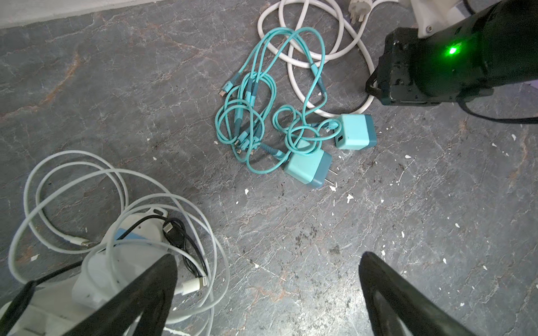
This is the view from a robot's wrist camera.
Operator: For alignment with the white power strip at [96, 270], what lateral step should the arm take in inches? Round it.
Robot: left: 4 inches
Operator: For alignment with the white plug at [356, 11], what lateral step should the arm take in inches? Round it.
Robot: right: 6 inches
Operator: What vertical jog, in the gripper's own frame, puts the fingertips in line with the white power strip at [96, 270] in inches? Round it.
Robot: down: 1 inch
Operator: Teleop check: in the wrist view, should I jog up or down to line up with the white plug at [356, 11], and how far in inches? Round it.
Robot: up: 6 inches
